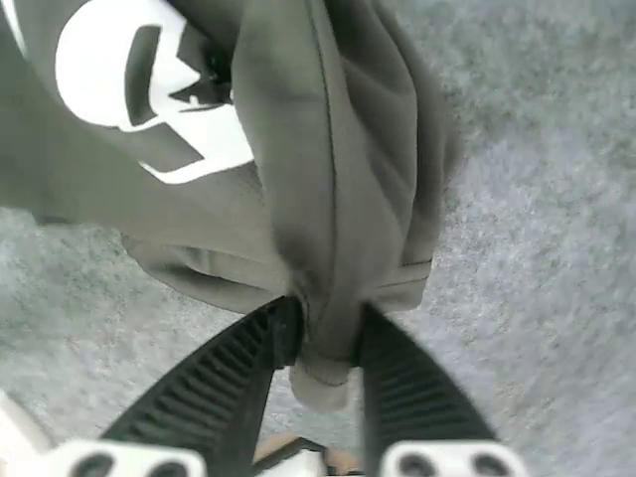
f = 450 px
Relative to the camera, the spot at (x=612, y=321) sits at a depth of 22.1 cm.
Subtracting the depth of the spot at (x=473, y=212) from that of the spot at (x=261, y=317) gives -7.2 cm.
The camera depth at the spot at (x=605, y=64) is 16.3 cm.
